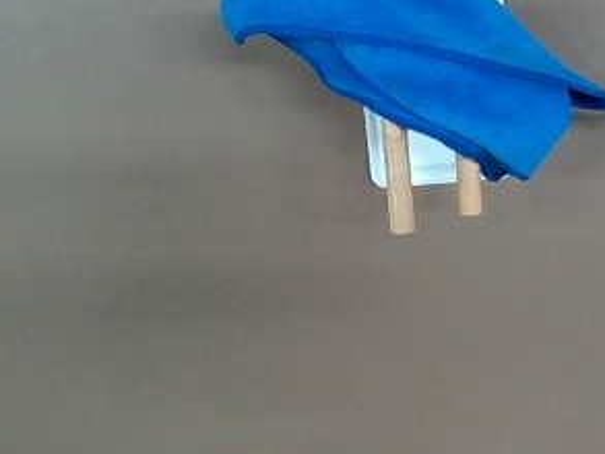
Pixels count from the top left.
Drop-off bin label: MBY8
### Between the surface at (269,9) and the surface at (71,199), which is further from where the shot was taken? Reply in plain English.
Between the surface at (71,199) and the surface at (269,9), the greater distance from the camera belongs to the surface at (71,199).

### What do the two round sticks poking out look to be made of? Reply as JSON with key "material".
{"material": "wood"}

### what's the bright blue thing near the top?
It's a cloth, draped over a white item.

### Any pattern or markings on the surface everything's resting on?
No, it's a plain grey-brown surface with just some soft shading.

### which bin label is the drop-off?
MBY8

